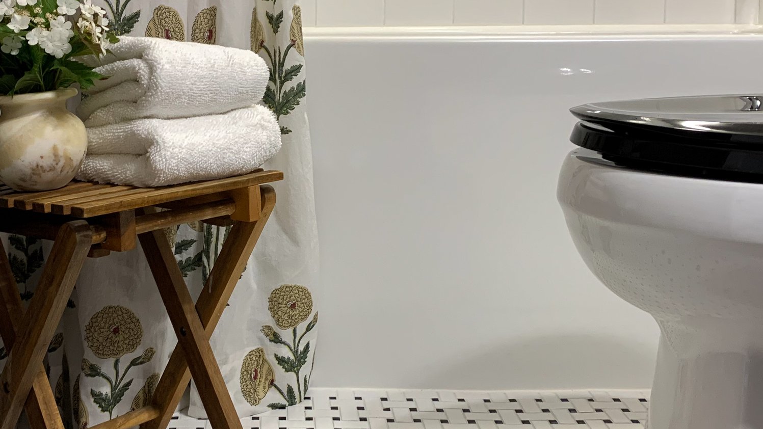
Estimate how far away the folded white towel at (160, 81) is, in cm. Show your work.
Endpoints: (85, 95), (269, 76)
Actual size ≈ 22.3 cm
Size in the image = √((269 - 85)² + (95 - 76)²) = 185 px
Focal length ≈ 970 px
Depth = focal length · actual size / size in the image = 970 · 22.3 / 185 = 116.9 cm
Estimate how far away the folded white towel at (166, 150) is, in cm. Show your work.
Endpoints: (83, 160), (281, 136)
Actual size ≈ 24.1 cm
Size in the image = √((281 - 83)² + (160 - 136)²) = 199 px
Depth = focal length · actual size / size in the image = 970 · 24.1 / 199 = 117.5 cm
